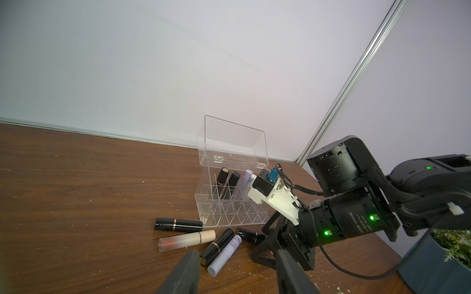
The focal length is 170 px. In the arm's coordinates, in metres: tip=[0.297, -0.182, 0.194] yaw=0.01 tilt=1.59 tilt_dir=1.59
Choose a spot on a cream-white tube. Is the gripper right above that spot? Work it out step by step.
Cream-white tube: at (185, 240)
Spot straight below the gripper: below the image
Offset right in the image ≈ -0.025 m
Offset up in the image ≈ 0.128 m
Image right, in the arm's axes = (cos(yaw), sin(yaw)) = (cos(0.01), sin(0.01)) = (1.000, 0.010)
Image up, in the arm's axes = (-sin(yaw), cos(yaw)) = (-0.010, 1.000)
Move = offset right * image right + offset up * image up = -0.025 * (1.000, 0.010) + 0.128 * (-0.010, 1.000) = (-0.026, 0.128) m
Goal = tip + move = (0.297, -0.182) + (-0.026, 0.128) = (0.271, -0.054) m
Length of the move = sqrt((-0.026)^2 + 0.128^2) = 0.131 m
Lined up (within 0.02 m)? 0.131 >= 0.02, so no
